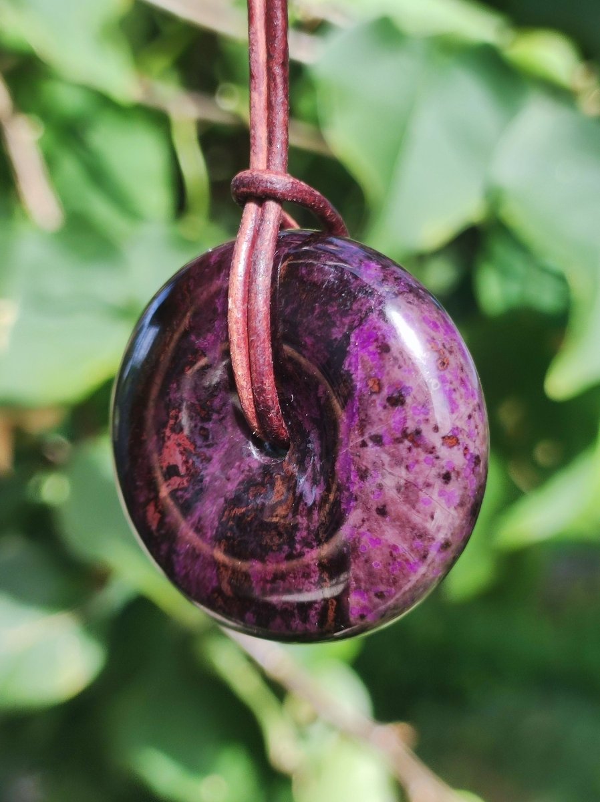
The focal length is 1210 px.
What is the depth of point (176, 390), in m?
0.133
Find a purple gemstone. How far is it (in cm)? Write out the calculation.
Position in the image: (341, 452)
Edges: (299, 231), (309, 638)
Apparent span = sqrt((309 - 299)^2 + (638 - 231)^2) = 407 px
Physical span: about 4.4 cm
Depth = focal length * physical span / apparent span = 1210 * 4.4 / 407 = 13.1 cm
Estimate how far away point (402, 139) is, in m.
0.190
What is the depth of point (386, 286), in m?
0.129
